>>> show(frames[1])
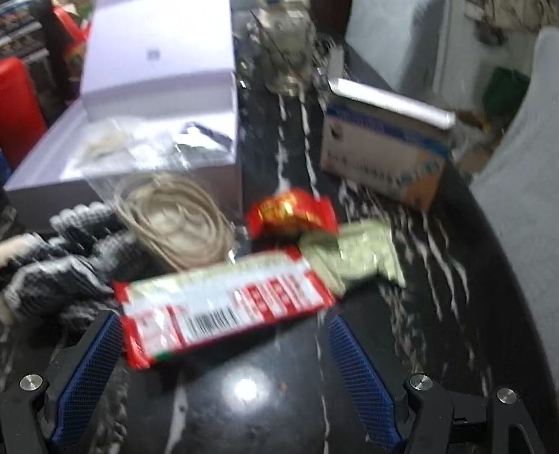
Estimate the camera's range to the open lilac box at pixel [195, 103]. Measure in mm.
413
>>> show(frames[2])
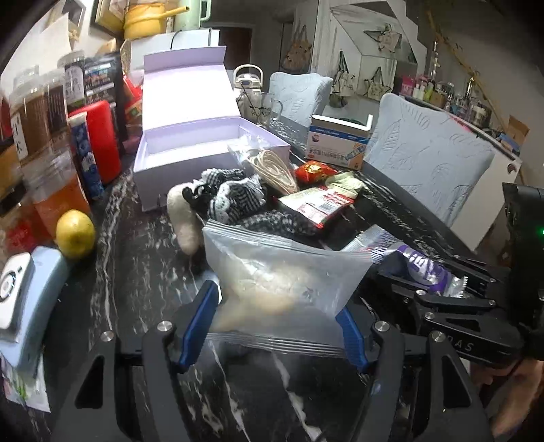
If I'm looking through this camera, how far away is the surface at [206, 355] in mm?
126
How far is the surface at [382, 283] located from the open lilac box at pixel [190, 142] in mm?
443
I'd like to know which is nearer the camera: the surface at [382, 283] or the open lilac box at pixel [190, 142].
surface at [382, 283]
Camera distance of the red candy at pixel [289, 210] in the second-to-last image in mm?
240
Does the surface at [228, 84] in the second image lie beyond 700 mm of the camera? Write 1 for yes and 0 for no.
0
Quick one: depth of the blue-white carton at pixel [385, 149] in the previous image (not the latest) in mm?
273
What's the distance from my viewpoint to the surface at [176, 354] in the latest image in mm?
62
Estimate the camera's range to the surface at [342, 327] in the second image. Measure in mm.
87
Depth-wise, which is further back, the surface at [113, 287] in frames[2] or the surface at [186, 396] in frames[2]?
surface at [113, 287] in frames[2]
